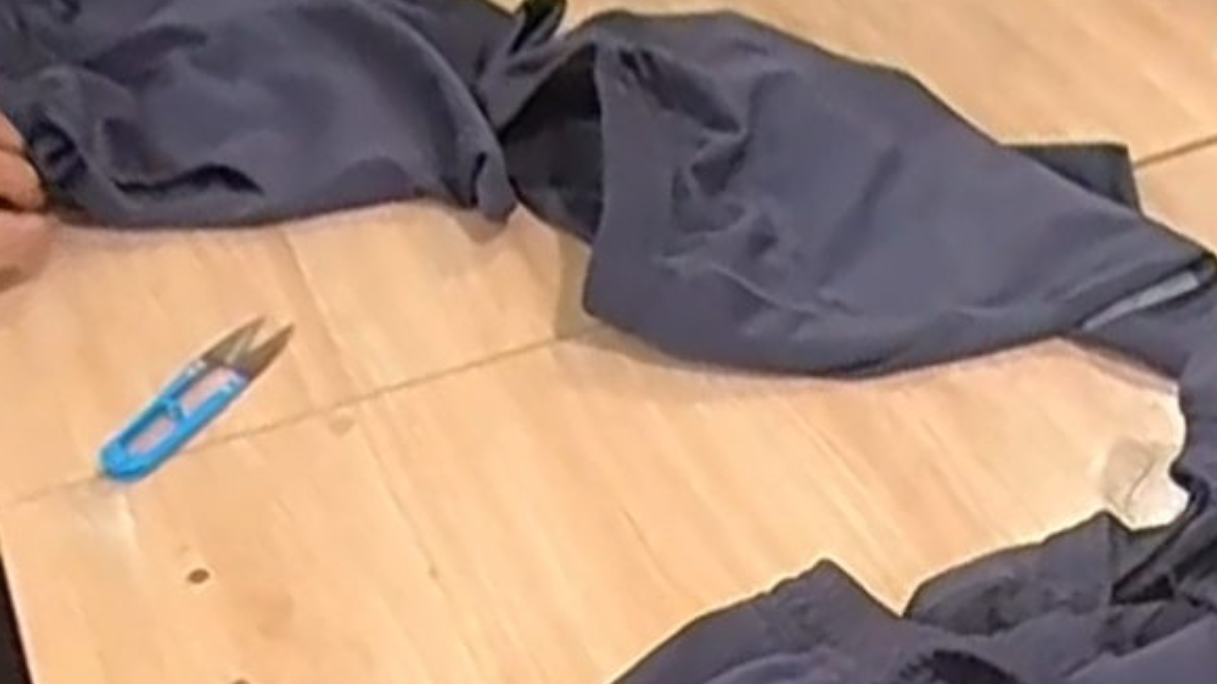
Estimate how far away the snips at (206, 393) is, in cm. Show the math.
Edge pixels: (108, 481), (275, 325)
True size ≈ 10.7 cm
Apparent size = √((275 − 108)² + (481 − 325)²) = 229 px
Focal length ≈ 1610 px
Distance from the camera = focal length × true size / apparent size = 1610 × 10.7 / 229 = 75.2 cm
